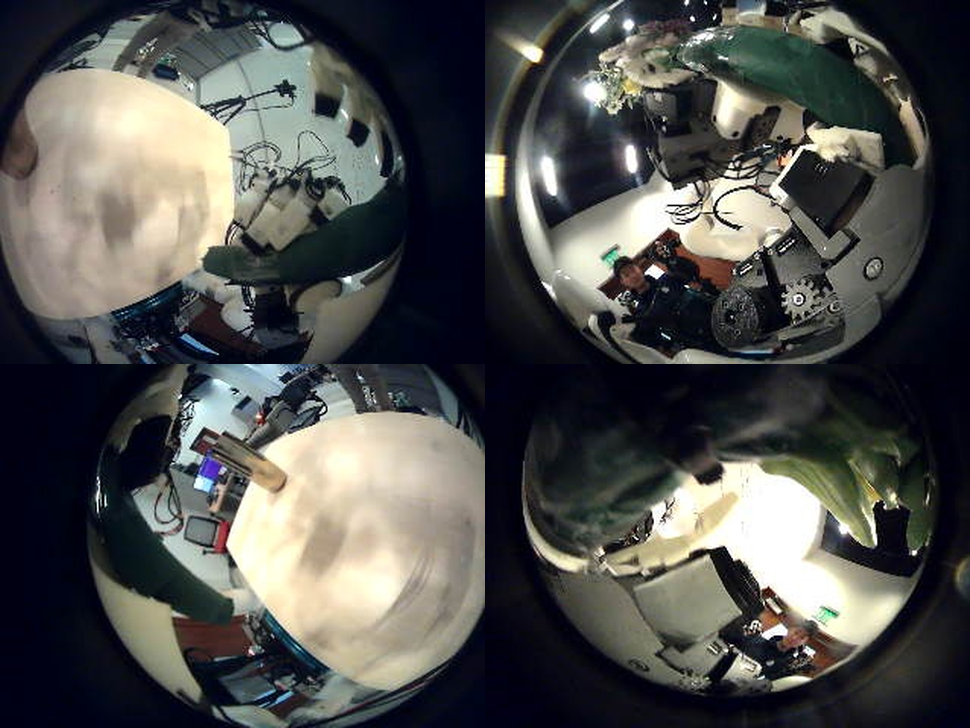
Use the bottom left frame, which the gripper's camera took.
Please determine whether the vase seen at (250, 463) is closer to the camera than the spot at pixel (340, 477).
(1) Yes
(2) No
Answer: (2) No
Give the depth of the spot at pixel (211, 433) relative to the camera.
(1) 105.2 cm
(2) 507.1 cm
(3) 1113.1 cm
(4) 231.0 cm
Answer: (4) 231.0 cm
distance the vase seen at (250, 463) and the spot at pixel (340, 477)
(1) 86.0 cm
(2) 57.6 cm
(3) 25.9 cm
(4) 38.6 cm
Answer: (3) 25.9 cm
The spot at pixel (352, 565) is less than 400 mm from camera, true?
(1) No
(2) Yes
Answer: (2) Yes
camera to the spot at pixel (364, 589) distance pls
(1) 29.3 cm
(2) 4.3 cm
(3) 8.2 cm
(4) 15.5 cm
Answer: (4) 15.5 cm
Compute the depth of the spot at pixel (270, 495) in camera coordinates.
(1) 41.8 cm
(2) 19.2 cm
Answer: (1) 41.8 cm
